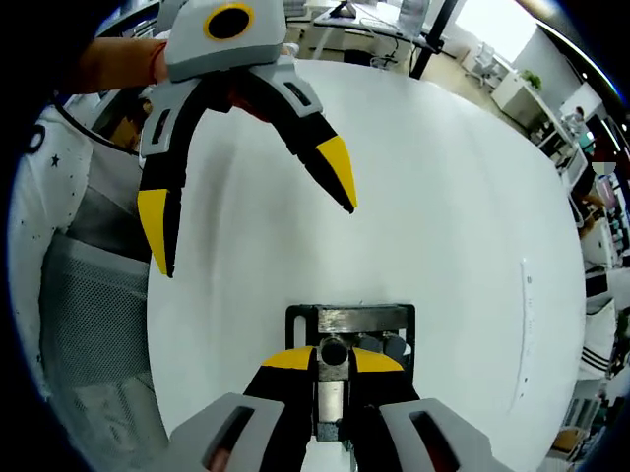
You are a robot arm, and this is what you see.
[request] Could you estimate how far pixel (462,120) is from the camera?
[A] 32.8 cm [B] 18.4 cm [C] 58.4 cm
[reply] A
[request] What's the z-distance of pixel (410,156) from the camera?
[A] 66.9 cm [B] 27.0 cm [C] 42.5 cm
[reply] B
[request] Pixel (453,335) vs pixel (159,194), which is nearer the lens?
[A] pixel (159,194) [B] pixel (453,335)
[reply] A
[request] camera to pixel (323,261) distance pls
[A] 46.9 cm [B] 68.9 cm [C] 31.9 cm [D] 21.7 cm
[reply] D
[request] Given 10 cm, is pixel (433,318) nearer the camera than that?
[A] No [B] Yes
[reply] A
[request] How far is pixel (446,251) located from pixel (462,120)?
[A] 34.2 cm [B] 21.8 cm
[reply] A
[request] What is the distance between the camera and pixel (446,251)?
[A] 94.1 cm [B] 23.5 cm [C] 47.1 cm
[reply] B
